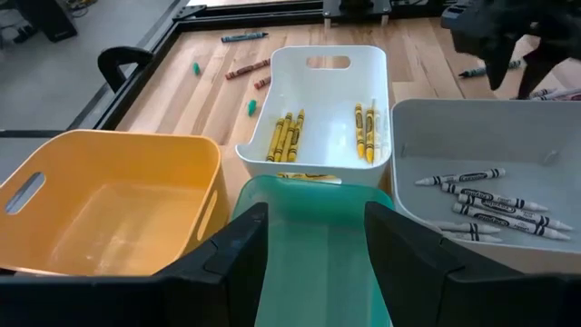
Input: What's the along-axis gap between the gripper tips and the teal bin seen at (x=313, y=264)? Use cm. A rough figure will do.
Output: 13 cm.
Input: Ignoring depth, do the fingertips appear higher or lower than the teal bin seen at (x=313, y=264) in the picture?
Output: Higher.
